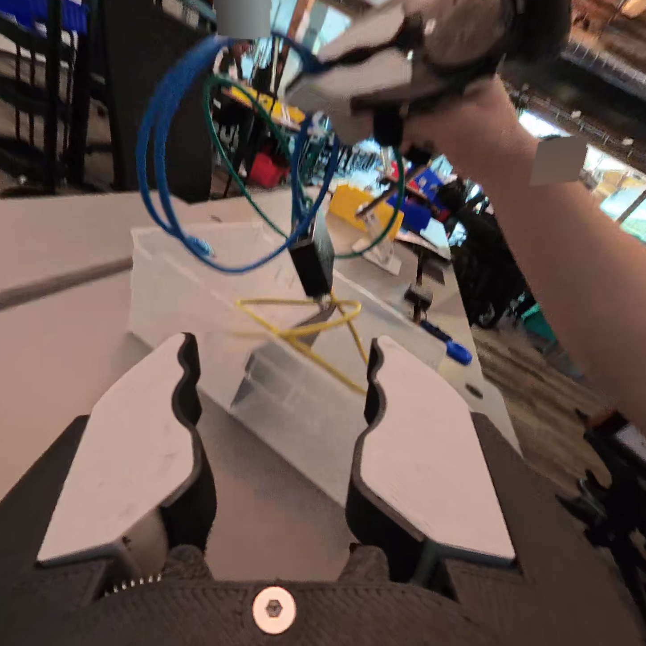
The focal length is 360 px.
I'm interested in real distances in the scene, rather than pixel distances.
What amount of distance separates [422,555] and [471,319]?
2.224 m

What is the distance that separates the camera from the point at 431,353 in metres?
0.434

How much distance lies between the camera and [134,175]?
2.601 feet

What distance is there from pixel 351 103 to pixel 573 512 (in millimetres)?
1933

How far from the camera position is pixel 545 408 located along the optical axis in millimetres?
2883

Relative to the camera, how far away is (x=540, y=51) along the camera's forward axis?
26.6cm

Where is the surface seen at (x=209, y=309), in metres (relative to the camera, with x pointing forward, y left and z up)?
(0.275, 0.091, 0.009)

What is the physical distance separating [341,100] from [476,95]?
98 mm

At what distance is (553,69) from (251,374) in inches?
258.02

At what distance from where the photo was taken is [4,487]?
0.593 ft

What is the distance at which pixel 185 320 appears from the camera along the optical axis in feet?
0.955

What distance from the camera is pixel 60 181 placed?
6.975ft

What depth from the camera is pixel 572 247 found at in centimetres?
29.6

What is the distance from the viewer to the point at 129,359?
0.311 meters

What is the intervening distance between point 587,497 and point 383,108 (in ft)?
8.104

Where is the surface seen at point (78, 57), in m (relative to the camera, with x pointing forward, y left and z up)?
(1.951, 1.325, 1.402)

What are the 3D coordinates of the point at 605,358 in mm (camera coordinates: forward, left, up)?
(295, -210, -31)

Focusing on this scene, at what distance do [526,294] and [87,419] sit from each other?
563.5cm
